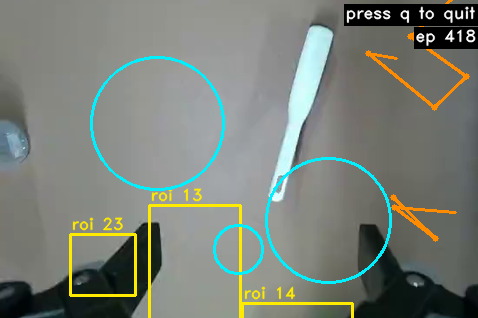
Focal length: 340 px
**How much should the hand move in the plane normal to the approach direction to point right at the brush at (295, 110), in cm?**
Right 3 cm / up 2 cm.

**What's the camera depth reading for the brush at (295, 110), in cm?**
53 cm.

